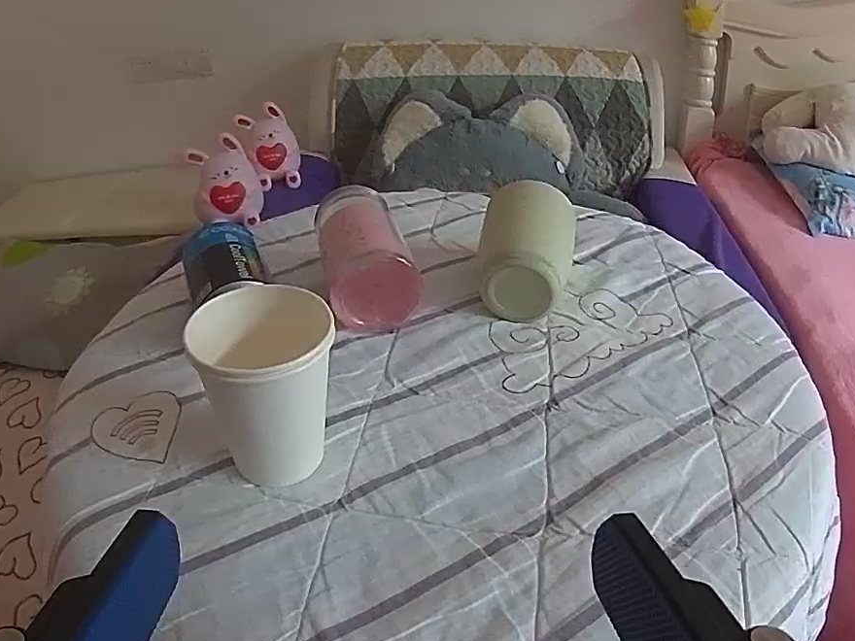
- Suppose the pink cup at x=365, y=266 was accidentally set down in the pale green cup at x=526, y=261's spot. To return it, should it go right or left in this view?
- left
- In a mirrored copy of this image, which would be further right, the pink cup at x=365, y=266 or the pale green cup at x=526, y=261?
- the pink cup
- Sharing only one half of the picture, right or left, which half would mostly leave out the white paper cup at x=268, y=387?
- right
